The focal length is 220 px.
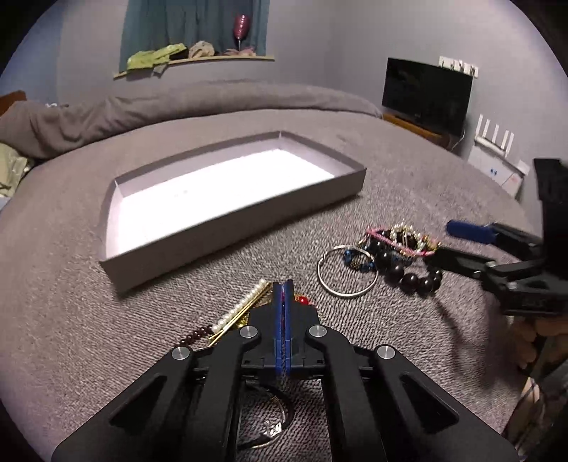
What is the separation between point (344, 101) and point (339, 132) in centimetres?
45.6

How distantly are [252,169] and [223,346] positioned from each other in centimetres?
27.7

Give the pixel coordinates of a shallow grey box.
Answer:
(227,231)

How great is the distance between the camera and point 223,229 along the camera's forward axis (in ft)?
0.554

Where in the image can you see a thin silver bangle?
(346, 272)

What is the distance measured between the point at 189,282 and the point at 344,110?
3.059ft

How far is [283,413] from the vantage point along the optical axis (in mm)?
94

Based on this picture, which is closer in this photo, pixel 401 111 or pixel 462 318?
pixel 462 318

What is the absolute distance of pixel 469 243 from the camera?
207mm

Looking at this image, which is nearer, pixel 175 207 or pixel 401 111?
pixel 175 207

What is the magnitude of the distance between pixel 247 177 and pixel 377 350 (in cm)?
26.8

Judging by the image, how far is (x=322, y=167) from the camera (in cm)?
31.2

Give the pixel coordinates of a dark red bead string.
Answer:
(194, 336)

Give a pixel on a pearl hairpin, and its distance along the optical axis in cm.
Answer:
(241,307), 14.3 cm

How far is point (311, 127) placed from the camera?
53.4 cm

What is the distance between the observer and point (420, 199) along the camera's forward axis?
0.889 ft

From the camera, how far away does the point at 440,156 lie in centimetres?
48.1

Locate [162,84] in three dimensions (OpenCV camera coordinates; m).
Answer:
(-1.145, -1.414, 1.463)

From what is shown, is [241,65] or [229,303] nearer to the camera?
[229,303]

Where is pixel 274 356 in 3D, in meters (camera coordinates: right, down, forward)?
(-0.003, 0.044, 0.069)

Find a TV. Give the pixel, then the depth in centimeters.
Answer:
(426, 91), 101.2 centimeters

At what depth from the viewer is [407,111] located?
4.032 ft
